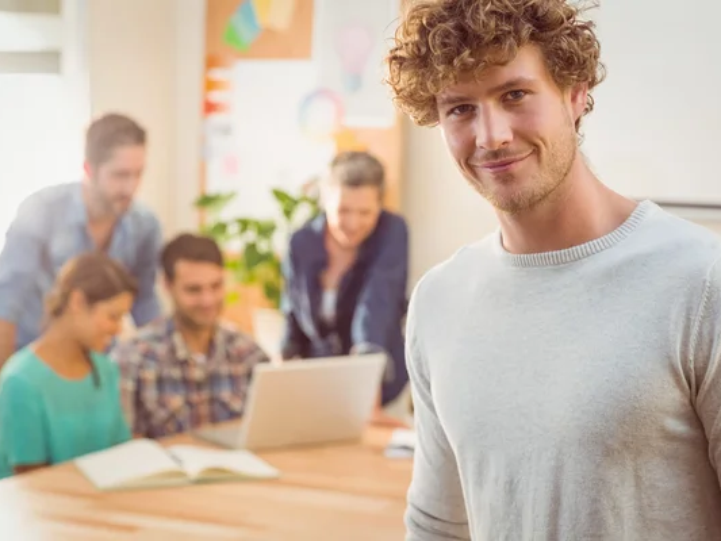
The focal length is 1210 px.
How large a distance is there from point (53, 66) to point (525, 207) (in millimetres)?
2622

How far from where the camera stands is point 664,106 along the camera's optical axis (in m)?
3.75

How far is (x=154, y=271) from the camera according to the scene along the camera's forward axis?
3786mm

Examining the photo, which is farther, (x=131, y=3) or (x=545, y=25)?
(x=131, y=3)

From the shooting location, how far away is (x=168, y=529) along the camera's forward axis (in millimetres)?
2418

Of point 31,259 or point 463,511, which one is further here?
point 31,259

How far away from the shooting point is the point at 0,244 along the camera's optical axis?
3467 millimetres

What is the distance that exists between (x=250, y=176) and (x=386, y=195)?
21.8 inches

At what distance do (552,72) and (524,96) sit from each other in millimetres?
55

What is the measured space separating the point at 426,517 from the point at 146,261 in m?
2.23

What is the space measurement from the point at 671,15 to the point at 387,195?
108 centimetres

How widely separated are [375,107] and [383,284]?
0.73m

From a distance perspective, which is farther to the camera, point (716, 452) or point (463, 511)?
point (463, 511)

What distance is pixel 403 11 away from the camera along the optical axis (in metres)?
1.55

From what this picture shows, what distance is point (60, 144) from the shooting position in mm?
3759

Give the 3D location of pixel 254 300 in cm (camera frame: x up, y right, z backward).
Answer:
(-11, -38, -434)

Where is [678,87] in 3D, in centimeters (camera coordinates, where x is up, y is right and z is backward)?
(56, 98, -371)

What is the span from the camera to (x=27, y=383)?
10.4ft

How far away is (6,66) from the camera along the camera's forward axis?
3.51m

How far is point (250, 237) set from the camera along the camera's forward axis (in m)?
4.26

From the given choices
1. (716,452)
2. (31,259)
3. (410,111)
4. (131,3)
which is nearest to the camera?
(716,452)

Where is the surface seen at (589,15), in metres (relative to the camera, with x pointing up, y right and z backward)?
(0.76, 0.68, -3.58)

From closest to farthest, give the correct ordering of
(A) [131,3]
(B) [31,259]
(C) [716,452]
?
(C) [716,452] < (B) [31,259] < (A) [131,3]
